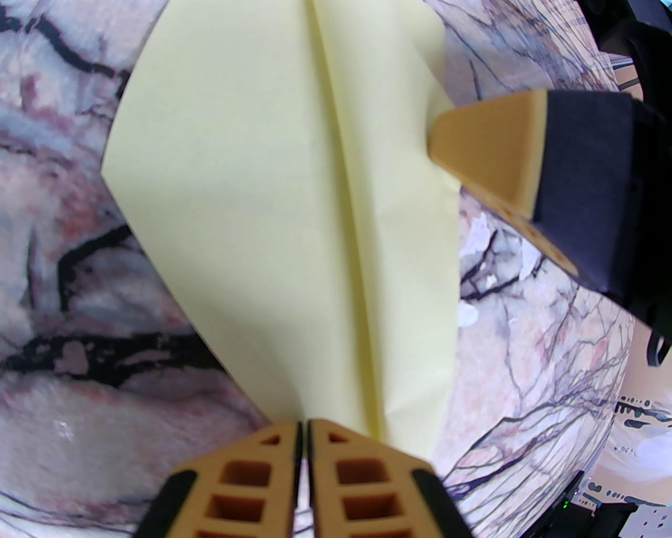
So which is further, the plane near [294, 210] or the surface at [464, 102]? I think the surface at [464, 102].
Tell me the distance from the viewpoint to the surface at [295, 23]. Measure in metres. Somewhere near 0.087 metres.
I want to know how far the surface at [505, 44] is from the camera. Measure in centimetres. Maybe 14.0 centimetres.
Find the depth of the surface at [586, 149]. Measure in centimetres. Roughly 6.2 centimetres.
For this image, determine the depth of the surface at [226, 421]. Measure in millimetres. Estimated at 84 millimetres.
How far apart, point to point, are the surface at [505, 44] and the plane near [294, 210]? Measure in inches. It's about 6.5 inches.
